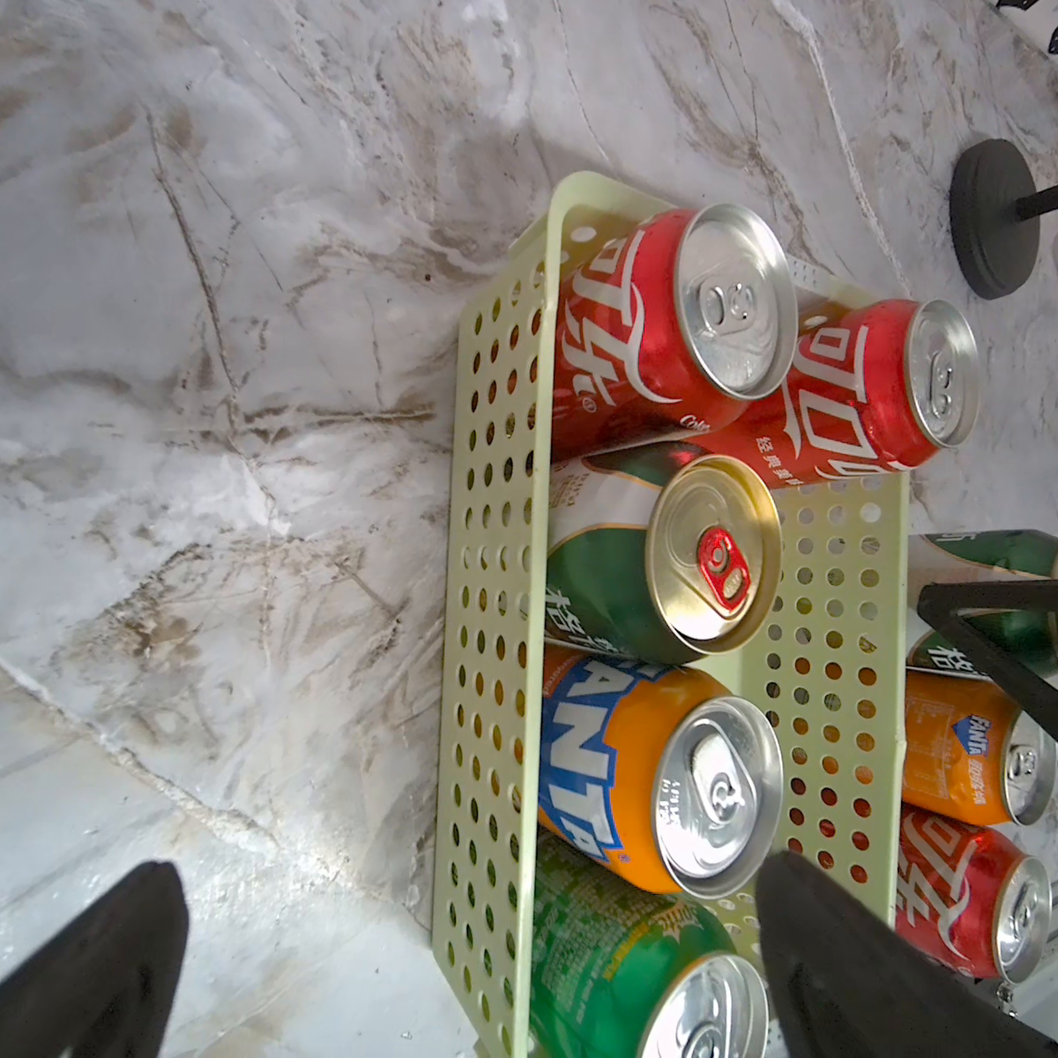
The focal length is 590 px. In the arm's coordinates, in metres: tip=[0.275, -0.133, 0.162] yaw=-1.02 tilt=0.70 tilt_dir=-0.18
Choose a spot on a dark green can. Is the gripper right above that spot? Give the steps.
Dark green can: pixel (646, 986)
Spot straight below the gripper: (278, 706)
Gap right in the image ≈ 0.078 m
Gap up in the image ≈ -0.062 m
Image right, in the arm's axes = (cos(yaw), sin(yaw)) = (cos(-1.02), sin(-1.02)) = (0.523, -0.852)
Image up, in the arm's axes = (-sin(yaw), cos(yaw)) = (0.852, 0.523)
Move = gap right × image right + gap up × image up = 0.078 × (0.523, -0.852) + (-0.062) × (0.852, 0.523) = (-0.012, -0.099) m
New position = tip + move = (0.275, -0.133) + (-0.012, -0.099) = (0.263, -0.232) m
Length of the move = √((-0.012)² + (-0.099)²) = 0.100 m
Lined up (within 0.02 m)? 0.100 ≥ 0.02, so no
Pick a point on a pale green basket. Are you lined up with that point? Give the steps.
Pale green basket: pixel (816, 670)
Spot straight below the gripper: (278, 706)
Gap right in the image ≈ 0.256 m
Gap up in the image ≈ -0.002 m
Image right, in the arm's axes = (cos(yaw), sin(yaw)) = (cos(-1.02), sin(-1.02)) = (0.523, -0.852)
Image up, in the arm's axes = (-sin(yaw), cos(yaw)) = (0.852, 0.523)
Move = gap right × image right + gap up × image up = 0.256 × (0.523, -0.852) + (-0.002) × (0.852, 0.523) = (0.132, -0.219) m
New position = tip + move = (0.275, -0.133) + (0.132, -0.219) = (0.407, -0.352) m
Length of the move = √(0.132² + (-0.219)²) = 0.256 m
Lined up (within 0.02 m)? 0.256 ≥ 0.02, so no
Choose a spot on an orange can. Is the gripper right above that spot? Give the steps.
Orange can: pixel (981, 765)
Spot straight below the gripper: (278, 706)
Gap right in the image ≈ 0.283 m
Gap up in the image ≈ -0.036 m
Image right, in the arm's axes = (cos(yaw), sin(yaw)) = (cos(-1.02), sin(-1.02)) = (0.523, -0.852)
Image up, in the arm's axes = (-sin(yaw), cos(yaw)) = (0.852, 0.523)
Move = gap right × image right + gap up × image up = 0.283 × (0.523, -0.852) + (-0.036) × (0.852, 0.523) = (0.117, -0.260) m
New position = tip + move = (0.275, -0.133) + (0.117, -0.260) = (0.392, -0.393) m
Length of the move = √(0.117² + (-0.260)²) = 0.285 m
Lined up (within 0.02 m)? 0.285 ≥ 0.02, so no
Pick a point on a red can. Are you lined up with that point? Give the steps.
Red can: pixel (975, 901)
Spot straight below the gripper: (278, 706)
Gap right in the image ≈ 0.283 m
Gap up in the image ≈ -0.093 m
Image right, in the arm's axes = (cos(yaw), sin(yaw)) = (cos(-1.02), sin(-1.02)) = (0.523, -0.852)
Image up, in the arm's axes = (-sin(yaw), cos(yaw)) = (0.852, 0.523)
Move = gap right × image right + gap up × image up = 0.283 × (0.523, -0.852) + (-0.093) × (0.852, 0.523) = (0.069, -0.290) m
New position = tip + move = (0.275, -0.133) + (0.069, -0.290) = (0.344, -0.423) m
Length of the move = √(0.069² + (-0.290)²) = 0.298 m
Lined up (within 0.02 m)? 0.298 ≥ 0.02, so no
